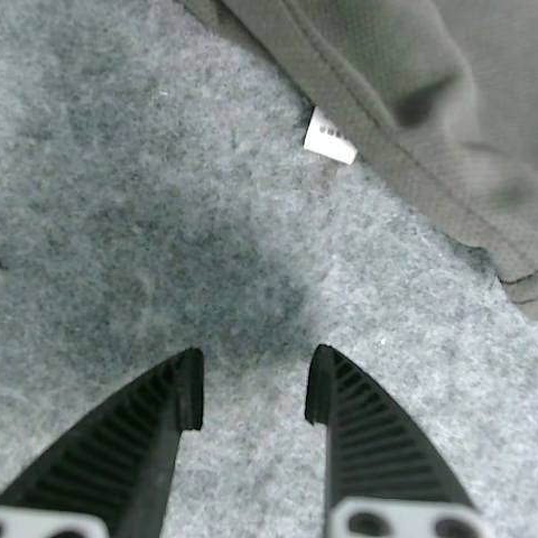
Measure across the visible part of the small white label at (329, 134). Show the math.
Actual span ≈ 1.2 cm
Opposite edges: (309, 127), (351, 143)
Apparent span = sqrt((351 - 309)^2 + (143 - 127)^2) = 45 px
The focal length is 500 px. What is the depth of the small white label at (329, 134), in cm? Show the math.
Depth = focal length * actual span / apparent span = 500 * 1.2 / 45 = 13.3 cm
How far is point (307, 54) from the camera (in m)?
0.134
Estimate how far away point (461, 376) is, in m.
0.137
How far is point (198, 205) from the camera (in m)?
0.133
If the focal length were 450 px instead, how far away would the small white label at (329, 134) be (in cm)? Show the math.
Depth = focal length * actual span / apparent span = 450 * 1.2 / 45 = 12.0 cm
